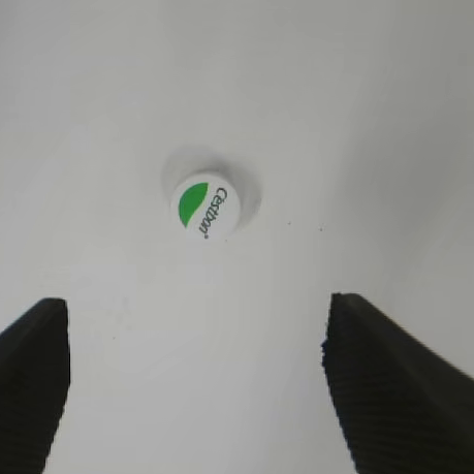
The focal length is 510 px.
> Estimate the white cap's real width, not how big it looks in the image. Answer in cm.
~2.9 cm.
